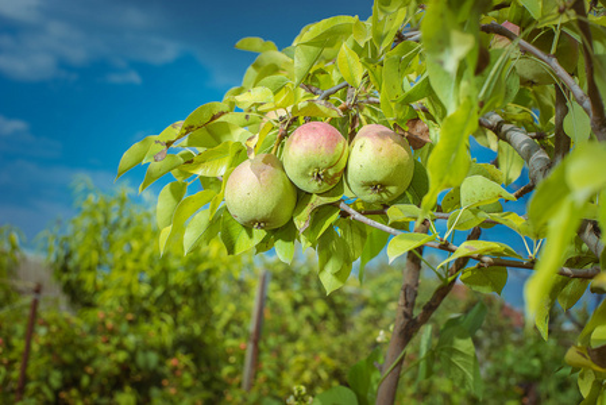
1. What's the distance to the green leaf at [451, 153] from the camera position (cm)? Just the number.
50.0
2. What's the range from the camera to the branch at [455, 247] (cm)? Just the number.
68.0
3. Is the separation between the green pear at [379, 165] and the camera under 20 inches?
No
